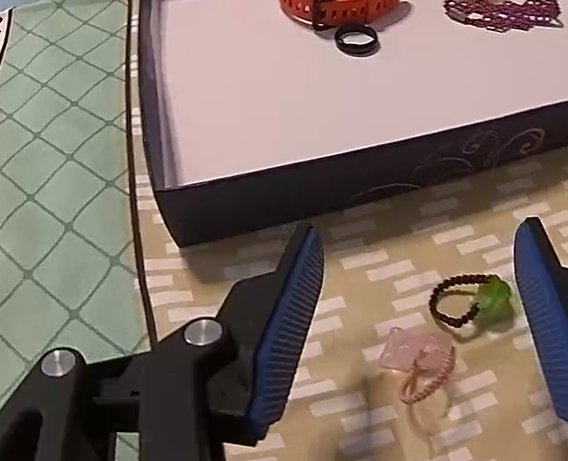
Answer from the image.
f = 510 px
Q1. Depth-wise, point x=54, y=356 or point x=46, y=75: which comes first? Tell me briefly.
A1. Looks like point x=54, y=356.

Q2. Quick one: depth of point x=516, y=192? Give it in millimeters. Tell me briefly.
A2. 190 mm, roughly.

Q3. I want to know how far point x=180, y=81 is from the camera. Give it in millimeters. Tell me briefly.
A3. It's roughly 236 mm from the lens.

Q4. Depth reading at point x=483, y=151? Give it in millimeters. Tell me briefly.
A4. Maybe 184 mm.

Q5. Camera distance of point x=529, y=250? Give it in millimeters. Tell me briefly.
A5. It's about 103 mm away.

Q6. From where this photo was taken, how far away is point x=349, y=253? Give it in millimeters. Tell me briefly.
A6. Around 181 mm.

